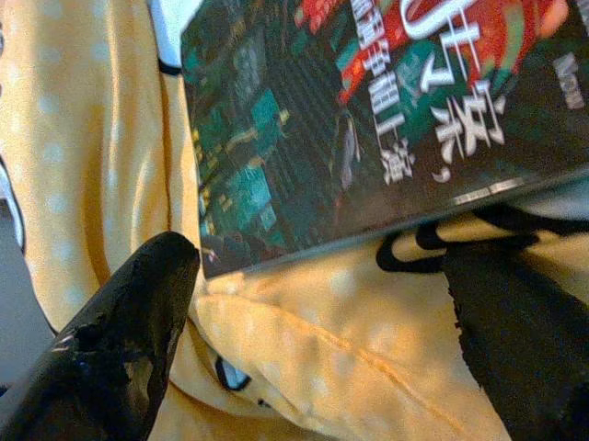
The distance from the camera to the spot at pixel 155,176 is 21.9 centimeters.
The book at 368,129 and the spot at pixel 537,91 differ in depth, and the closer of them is the spot at pixel 537,91.
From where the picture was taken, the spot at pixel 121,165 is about 21.8 centimeters away.
